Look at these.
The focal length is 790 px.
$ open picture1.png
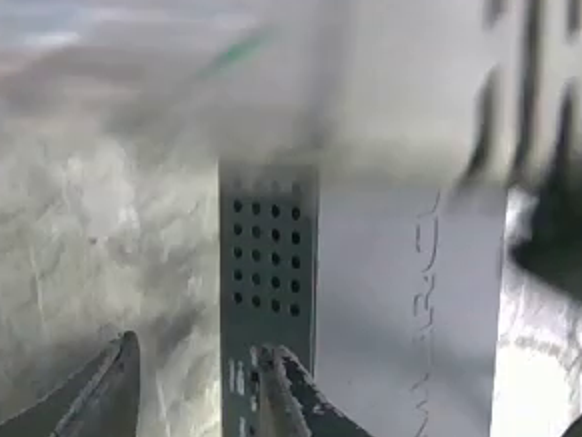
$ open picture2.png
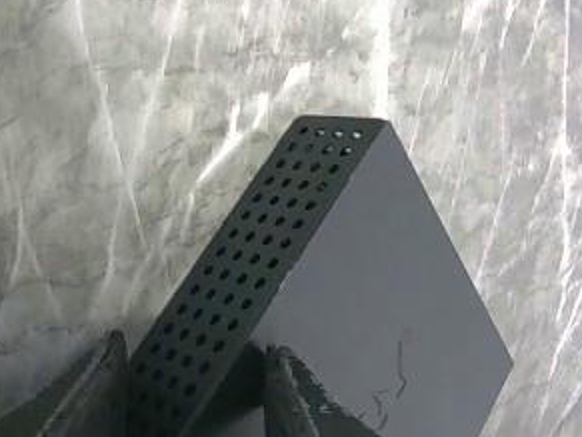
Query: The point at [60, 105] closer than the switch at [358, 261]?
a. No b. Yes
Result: b
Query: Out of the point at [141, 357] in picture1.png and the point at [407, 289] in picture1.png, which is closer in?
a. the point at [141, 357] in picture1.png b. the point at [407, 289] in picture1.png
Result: a
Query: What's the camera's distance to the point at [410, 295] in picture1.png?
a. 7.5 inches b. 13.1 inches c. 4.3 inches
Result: a
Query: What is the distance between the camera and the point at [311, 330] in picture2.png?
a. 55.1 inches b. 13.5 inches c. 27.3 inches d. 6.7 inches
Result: d
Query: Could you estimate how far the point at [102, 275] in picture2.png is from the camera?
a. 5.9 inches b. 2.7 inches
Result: a
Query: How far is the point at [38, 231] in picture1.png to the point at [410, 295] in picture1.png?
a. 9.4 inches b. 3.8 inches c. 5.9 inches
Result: b
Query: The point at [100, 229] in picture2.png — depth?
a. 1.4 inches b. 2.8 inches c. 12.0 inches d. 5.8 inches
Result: d
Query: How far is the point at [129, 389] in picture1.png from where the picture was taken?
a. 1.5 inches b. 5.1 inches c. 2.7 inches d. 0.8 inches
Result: b
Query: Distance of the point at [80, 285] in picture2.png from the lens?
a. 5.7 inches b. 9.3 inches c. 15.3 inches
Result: a
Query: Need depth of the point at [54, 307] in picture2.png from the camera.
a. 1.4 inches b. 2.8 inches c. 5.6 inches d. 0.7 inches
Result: c
